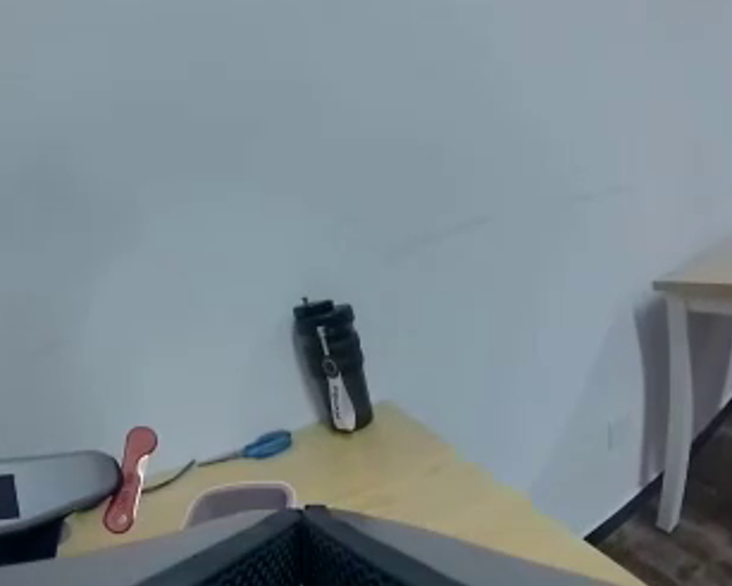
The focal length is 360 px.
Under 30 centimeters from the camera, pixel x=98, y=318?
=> no
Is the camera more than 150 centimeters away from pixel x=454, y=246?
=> no
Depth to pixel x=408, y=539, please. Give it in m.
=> 0.084 meters
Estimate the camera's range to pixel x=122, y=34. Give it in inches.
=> 17.0 inches
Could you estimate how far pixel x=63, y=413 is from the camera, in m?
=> 0.408 meters
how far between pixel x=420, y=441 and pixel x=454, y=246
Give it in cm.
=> 33.5 centimeters
